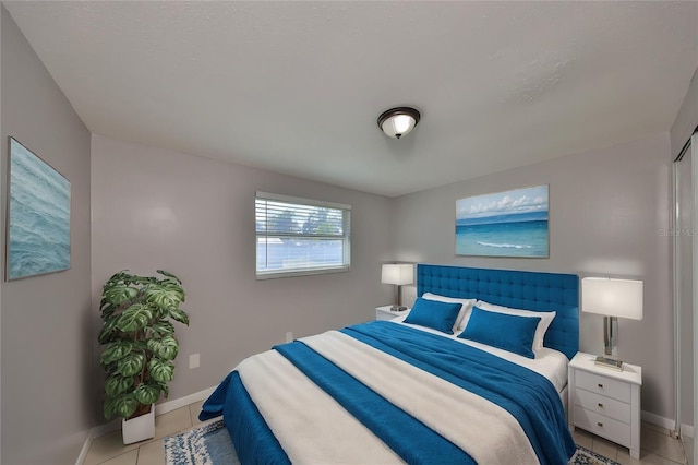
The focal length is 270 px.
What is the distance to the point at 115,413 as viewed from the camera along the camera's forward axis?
2010mm

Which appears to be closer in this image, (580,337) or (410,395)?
(410,395)

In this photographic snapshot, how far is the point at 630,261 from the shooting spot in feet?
7.43

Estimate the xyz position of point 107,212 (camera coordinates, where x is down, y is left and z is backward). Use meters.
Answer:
(-0.16, 1.96, -2.22)

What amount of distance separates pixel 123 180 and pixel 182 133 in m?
0.69

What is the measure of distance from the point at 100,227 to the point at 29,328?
46.3 inches

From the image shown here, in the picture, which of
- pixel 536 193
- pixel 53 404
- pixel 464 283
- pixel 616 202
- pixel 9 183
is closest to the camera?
pixel 9 183

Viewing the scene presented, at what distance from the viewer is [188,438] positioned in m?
2.06

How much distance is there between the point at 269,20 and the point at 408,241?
3425 mm

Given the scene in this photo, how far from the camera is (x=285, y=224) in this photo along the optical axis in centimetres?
329

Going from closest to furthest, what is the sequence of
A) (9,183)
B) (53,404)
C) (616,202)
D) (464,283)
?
(9,183)
(53,404)
(616,202)
(464,283)

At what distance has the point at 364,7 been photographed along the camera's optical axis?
100 cm

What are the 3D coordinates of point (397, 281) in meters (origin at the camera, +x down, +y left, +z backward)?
(0.66, -0.66, -3.71)

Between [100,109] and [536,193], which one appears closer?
[100,109]

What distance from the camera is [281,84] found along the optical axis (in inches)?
58.6

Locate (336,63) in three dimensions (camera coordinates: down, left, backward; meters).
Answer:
(-0.81, 0.06, -1.32)

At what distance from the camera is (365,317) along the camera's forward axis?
4090 mm

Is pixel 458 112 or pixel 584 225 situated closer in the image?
pixel 458 112

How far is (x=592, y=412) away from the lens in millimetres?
2027

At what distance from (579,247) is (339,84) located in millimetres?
2595

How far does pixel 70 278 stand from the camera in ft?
5.66

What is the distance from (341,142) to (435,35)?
1.23 metres

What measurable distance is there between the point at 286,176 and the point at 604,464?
142 inches
